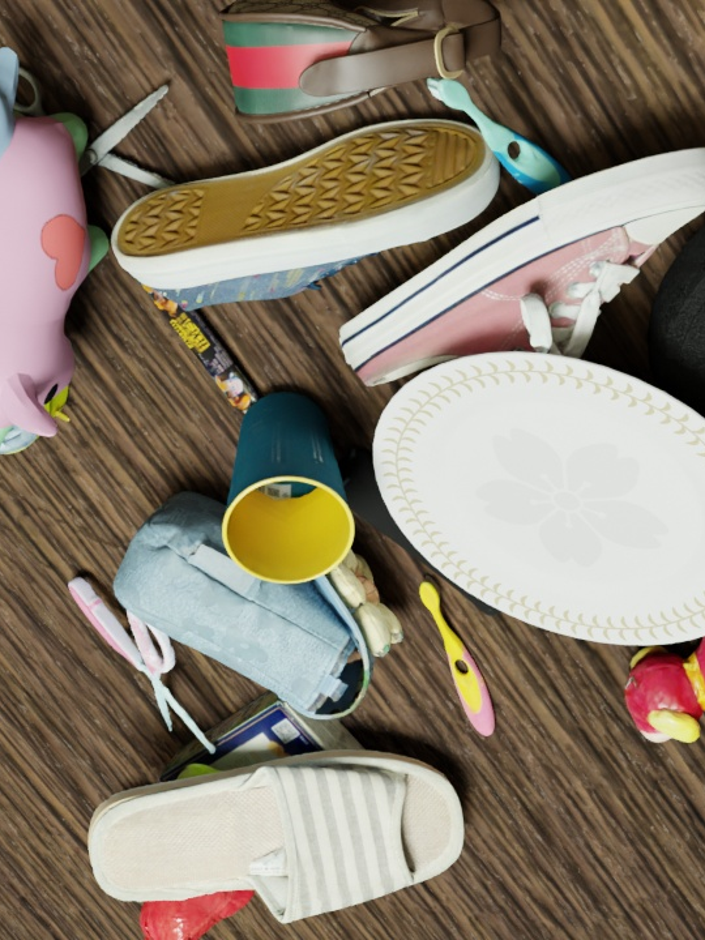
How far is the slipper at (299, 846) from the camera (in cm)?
86.1
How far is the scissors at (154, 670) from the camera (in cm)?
88.8
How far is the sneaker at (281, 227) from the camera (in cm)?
71.5
